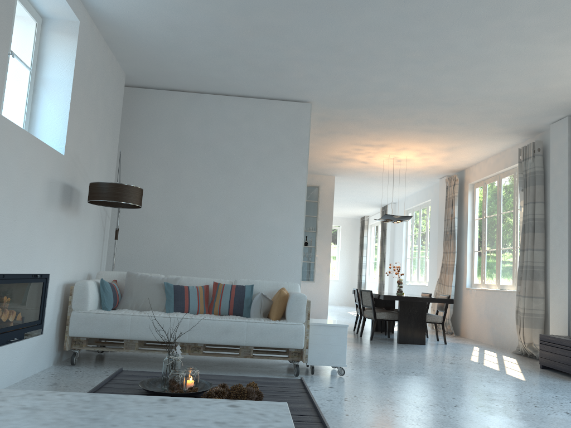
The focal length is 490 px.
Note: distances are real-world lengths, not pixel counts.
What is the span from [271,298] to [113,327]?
151 cm

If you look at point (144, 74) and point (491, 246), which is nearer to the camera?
point (144, 74)

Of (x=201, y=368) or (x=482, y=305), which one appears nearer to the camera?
(x=201, y=368)

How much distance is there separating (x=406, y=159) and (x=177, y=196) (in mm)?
4787

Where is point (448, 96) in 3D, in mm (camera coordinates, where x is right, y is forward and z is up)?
(2002, 6071, 1518)

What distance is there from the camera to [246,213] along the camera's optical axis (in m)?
6.31

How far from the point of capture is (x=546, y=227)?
6.93 m

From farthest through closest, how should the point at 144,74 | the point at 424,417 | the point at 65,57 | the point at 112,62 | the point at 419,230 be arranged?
the point at 419,230, the point at 144,74, the point at 112,62, the point at 65,57, the point at 424,417

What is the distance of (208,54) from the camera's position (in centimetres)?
533

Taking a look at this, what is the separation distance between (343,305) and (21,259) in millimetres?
15224

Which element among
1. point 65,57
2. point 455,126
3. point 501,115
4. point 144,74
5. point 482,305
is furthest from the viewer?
point 482,305

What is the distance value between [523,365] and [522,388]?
5.52 ft

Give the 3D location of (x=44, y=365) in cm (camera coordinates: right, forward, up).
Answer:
(-204, 419, -123)

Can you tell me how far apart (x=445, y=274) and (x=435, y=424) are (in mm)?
6988

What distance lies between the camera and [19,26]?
3987 mm

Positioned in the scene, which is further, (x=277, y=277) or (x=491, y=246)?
(x=491, y=246)

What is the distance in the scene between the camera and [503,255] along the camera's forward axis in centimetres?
824

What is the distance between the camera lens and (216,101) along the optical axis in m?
6.44

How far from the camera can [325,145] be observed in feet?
28.4

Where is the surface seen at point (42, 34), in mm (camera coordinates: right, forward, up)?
(-2151, 4379, 1643)

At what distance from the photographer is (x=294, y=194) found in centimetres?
638

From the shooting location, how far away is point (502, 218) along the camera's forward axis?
8362mm

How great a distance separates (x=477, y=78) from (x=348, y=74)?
4.68ft
